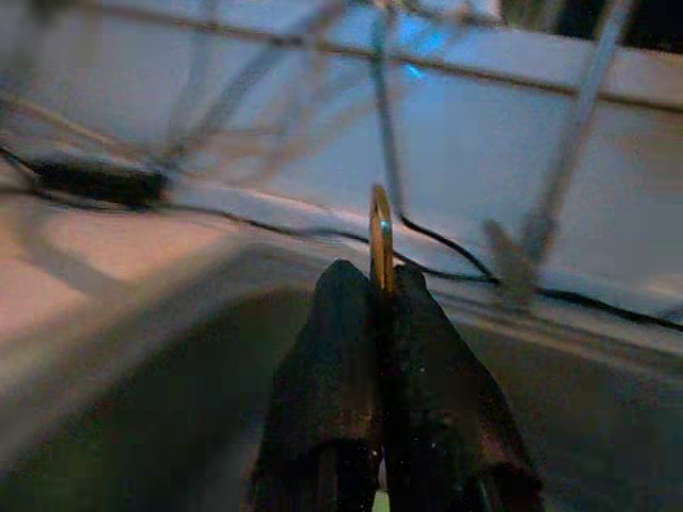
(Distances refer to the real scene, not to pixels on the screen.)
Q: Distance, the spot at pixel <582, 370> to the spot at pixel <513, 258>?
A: Approximately 10.2 centimeters.
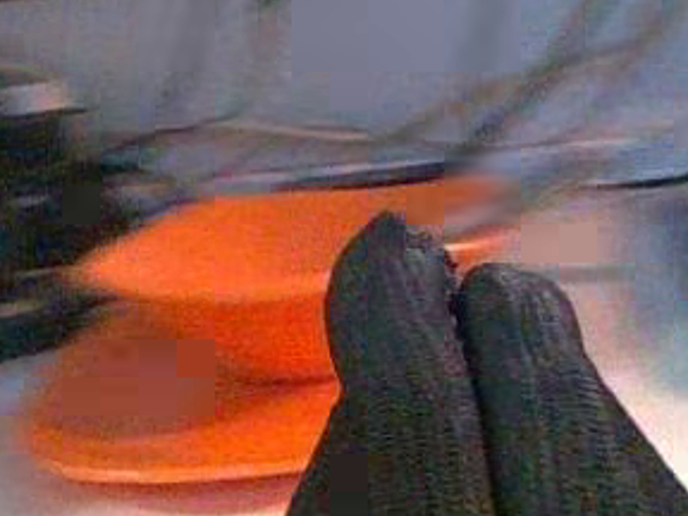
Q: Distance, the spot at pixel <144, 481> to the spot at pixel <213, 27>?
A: Approximately 47.6 centimeters.
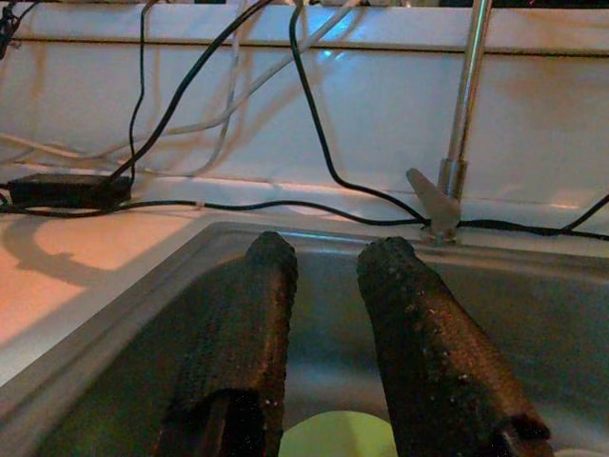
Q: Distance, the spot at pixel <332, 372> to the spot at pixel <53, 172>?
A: Approximately 43.3 centimeters.
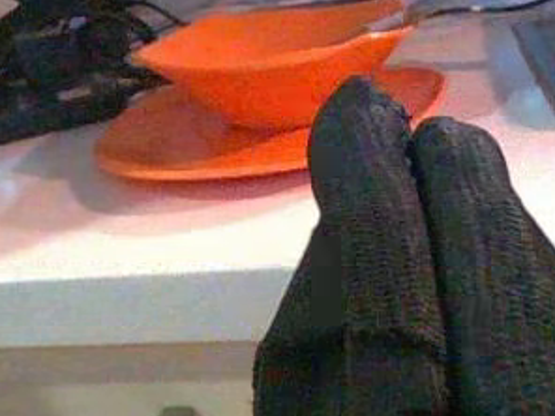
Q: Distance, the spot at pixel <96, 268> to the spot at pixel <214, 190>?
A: Approximately 8.4 centimeters.
